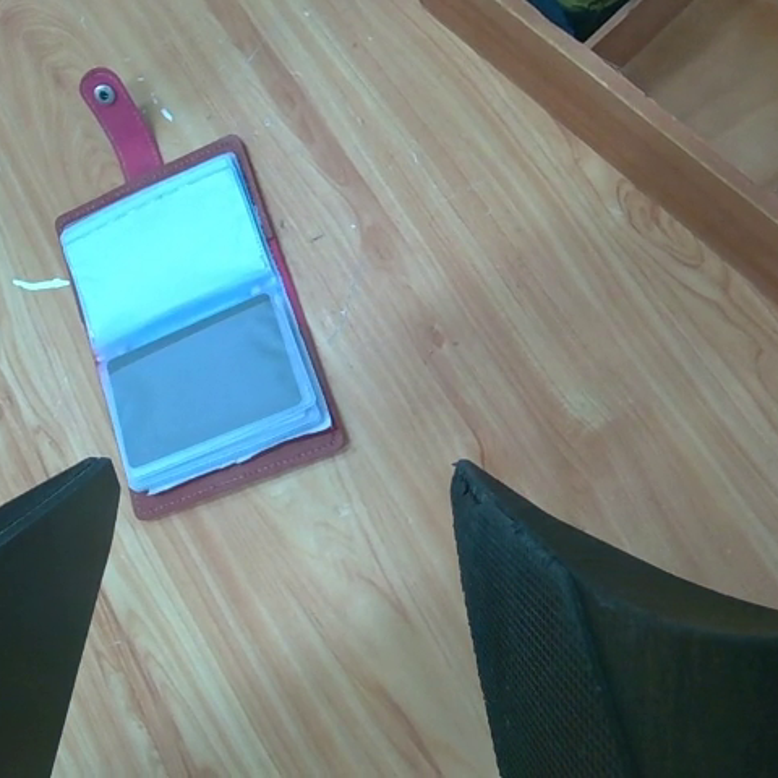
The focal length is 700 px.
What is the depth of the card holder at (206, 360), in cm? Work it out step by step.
Real span ≈ 20.6 cm
Opposite edges: (104, 68), (243, 485)
Apparent span = √((243 − 104)² + (485 − 68)²) = 440 px
Depth = focal length × real span / apparent span = 700 × 20.6 / 440 = 32.8 cm
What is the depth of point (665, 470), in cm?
26.8
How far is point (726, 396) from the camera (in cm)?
26.6
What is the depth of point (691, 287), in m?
0.27
